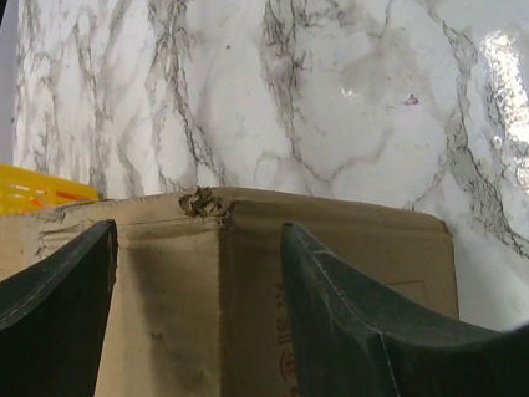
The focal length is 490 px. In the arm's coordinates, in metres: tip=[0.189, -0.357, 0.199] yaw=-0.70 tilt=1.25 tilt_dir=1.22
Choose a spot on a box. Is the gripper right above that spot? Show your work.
Box: at (197, 388)
Spot straight below the gripper: (197, 232)
Error right in the picture ≈ 0.005 m
Error up in the picture ≈ -0.044 m
Picture right, in the arm's axes = (cos(yaw), sin(yaw)) = (cos(-0.70), sin(-0.70)) = (0.765, -0.644)
Picture up, in the arm's axes = (-sin(yaw), cos(yaw)) = (0.644, 0.765)
Move = error right × picture right + error up × picture up = 0.005 × (0.765, -0.644) + (-0.044) × (0.644, 0.765) = (-0.025, -0.037) m
Target = tip + move = (0.189, -0.357) + (-0.025, -0.037) = (0.164, -0.394) m
Length of the move = √((-0.025)² + (-0.037)²) = 0.045 m
Lined up (within 0.02 m)? 0.045 ≥ 0.02, so no
